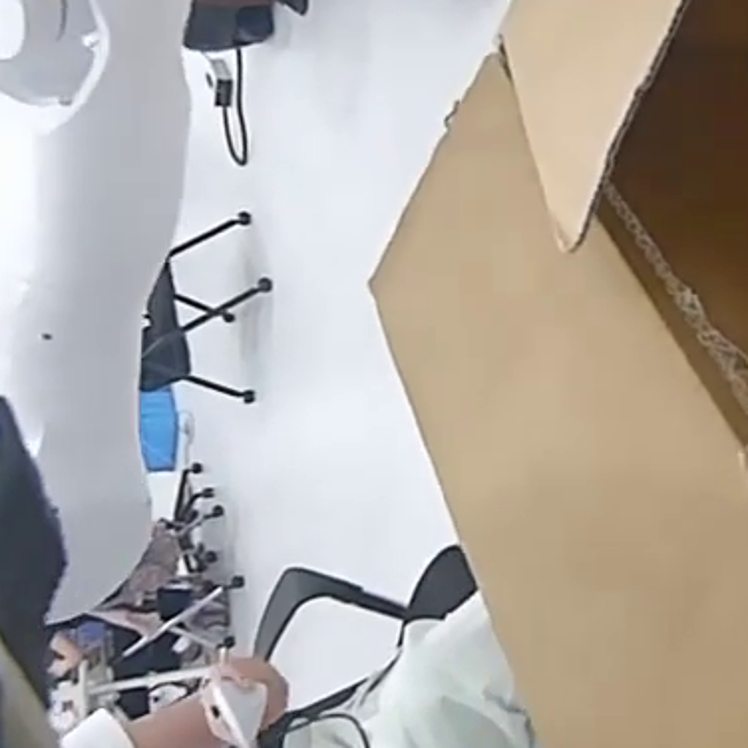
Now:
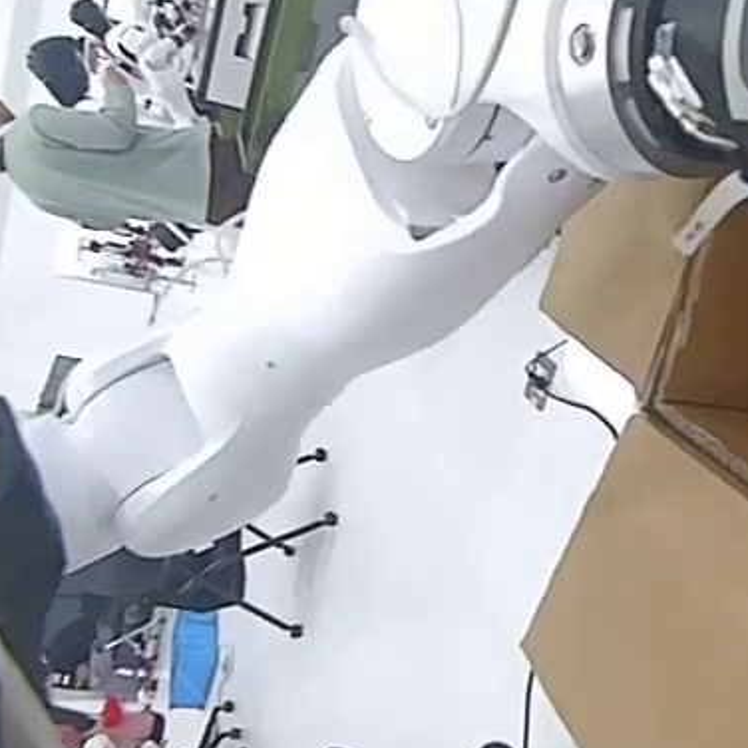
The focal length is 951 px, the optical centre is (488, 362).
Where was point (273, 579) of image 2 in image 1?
[218, 348]
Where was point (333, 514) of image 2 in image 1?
[266, 279]
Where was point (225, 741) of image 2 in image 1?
[199, 500]
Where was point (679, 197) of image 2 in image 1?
hidden
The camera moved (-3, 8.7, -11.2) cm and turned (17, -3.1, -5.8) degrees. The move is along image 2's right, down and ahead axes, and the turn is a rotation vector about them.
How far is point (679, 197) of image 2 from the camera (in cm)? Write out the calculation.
In image 1: hidden, so can't triangulate
Depth by eye ~ 40.5 cm
